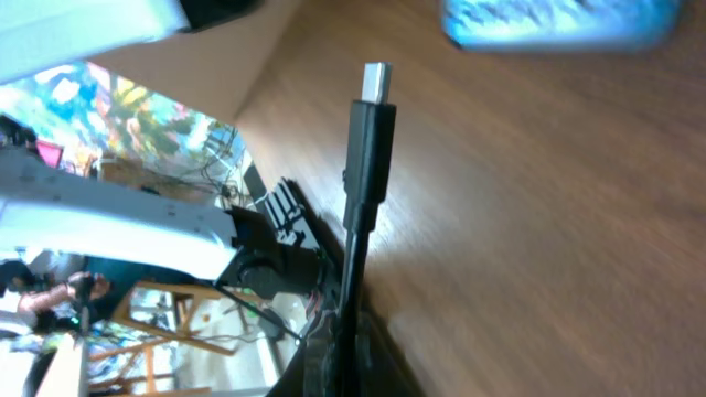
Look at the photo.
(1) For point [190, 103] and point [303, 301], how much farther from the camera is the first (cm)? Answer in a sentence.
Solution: How much farther point [190, 103] is than point [303, 301] from the camera: 36.6 cm.
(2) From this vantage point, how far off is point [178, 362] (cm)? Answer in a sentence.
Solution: From where the picture was taken, point [178, 362] is about 272.4 cm away.
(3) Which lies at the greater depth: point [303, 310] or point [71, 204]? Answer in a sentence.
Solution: From the camera's viewpoint, the farther of point [303, 310] and point [71, 204] is point [303, 310].
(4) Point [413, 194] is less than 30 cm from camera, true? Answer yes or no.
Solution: no
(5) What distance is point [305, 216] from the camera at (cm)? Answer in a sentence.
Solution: Point [305, 216] sits 54.0 cm from the camera.
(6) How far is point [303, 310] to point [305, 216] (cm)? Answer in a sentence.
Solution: Measured point to point, point [303, 310] and point [305, 216] are 13.9 cm apart.
